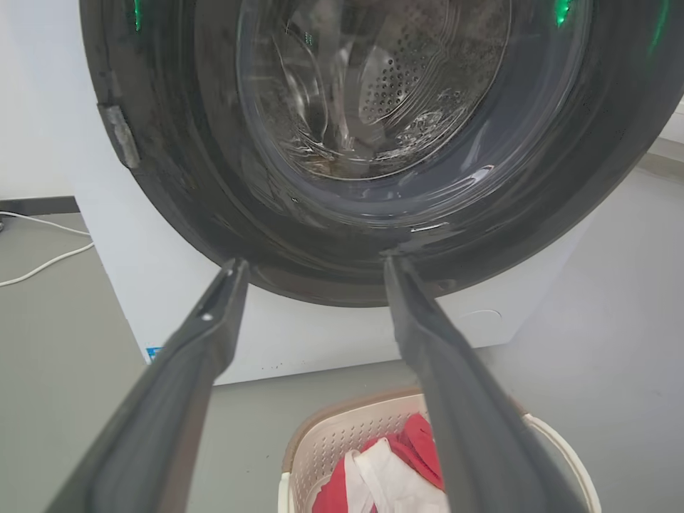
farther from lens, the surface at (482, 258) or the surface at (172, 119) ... The surface at (482, 258)
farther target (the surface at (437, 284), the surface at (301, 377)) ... The surface at (301, 377)
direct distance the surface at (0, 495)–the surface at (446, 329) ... 0.681 m
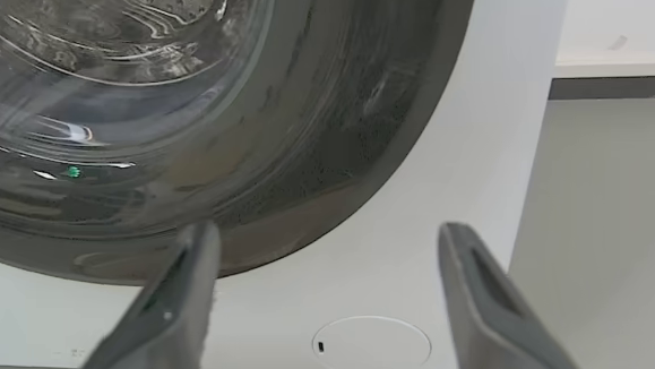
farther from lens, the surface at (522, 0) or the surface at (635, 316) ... The surface at (635, 316)
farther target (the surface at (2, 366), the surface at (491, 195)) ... The surface at (2, 366)
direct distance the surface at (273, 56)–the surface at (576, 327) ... 0.514 m
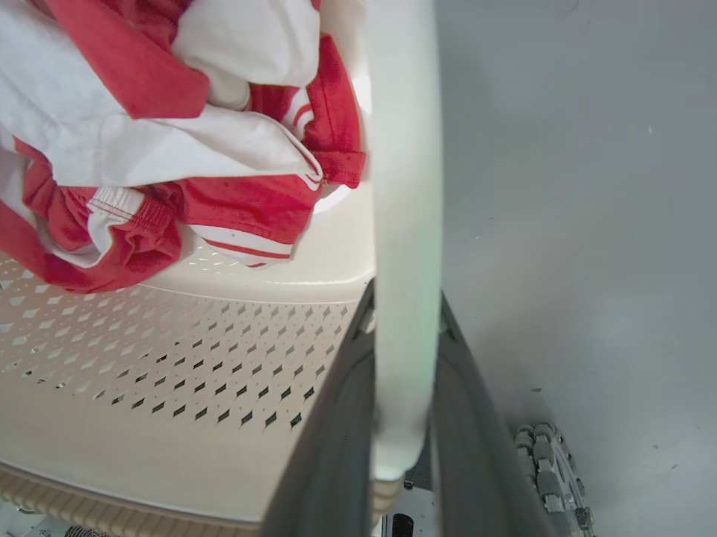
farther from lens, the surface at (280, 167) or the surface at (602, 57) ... The surface at (602, 57)
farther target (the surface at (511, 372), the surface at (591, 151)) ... The surface at (511, 372)
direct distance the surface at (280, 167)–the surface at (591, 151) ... 0.310 m
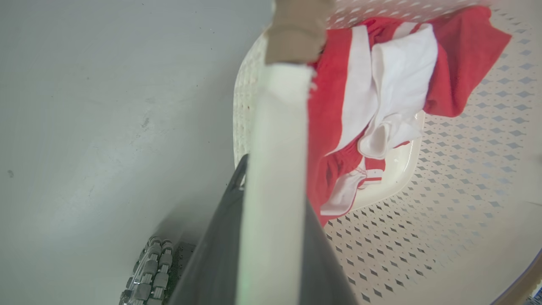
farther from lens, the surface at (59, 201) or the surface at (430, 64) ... The surface at (59, 201)
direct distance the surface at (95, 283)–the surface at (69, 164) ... 0.260 m
